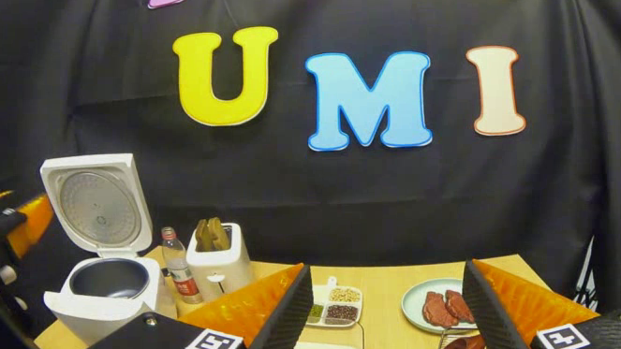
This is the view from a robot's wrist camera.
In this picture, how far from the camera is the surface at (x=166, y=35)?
From the lens, the surface at (x=166, y=35) is about 808 mm away.

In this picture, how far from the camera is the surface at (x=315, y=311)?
From the lens, the surface at (x=315, y=311) is about 592 mm away.

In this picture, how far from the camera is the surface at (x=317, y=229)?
From the lens, the surface at (x=317, y=229) is about 871 mm away.

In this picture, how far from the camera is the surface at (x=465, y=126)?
From the lens, the surface at (x=465, y=126) is about 762 mm away.

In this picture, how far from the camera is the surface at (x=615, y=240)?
From the lens, the surface at (x=615, y=240) is about 514 mm away.

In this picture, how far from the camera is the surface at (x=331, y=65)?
From the lens, the surface at (x=331, y=65) is about 781 mm away.

